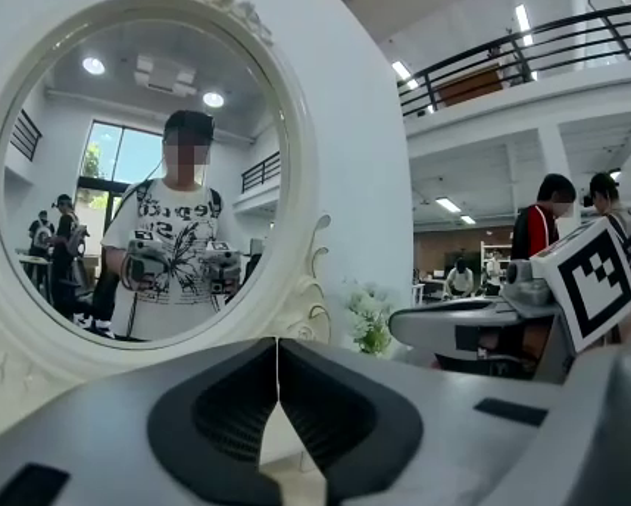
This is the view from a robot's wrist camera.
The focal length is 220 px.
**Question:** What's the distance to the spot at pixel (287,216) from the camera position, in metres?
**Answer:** About 0.374 metres

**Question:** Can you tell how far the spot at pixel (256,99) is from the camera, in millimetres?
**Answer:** About 353 millimetres

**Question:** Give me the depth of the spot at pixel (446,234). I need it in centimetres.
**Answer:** About 535.7 centimetres

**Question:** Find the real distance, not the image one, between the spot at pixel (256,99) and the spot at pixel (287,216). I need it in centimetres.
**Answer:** About 23.9 centimetres

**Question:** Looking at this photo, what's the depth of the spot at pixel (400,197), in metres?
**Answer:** About 0.814 metres

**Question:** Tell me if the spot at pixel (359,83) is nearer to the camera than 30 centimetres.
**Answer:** No

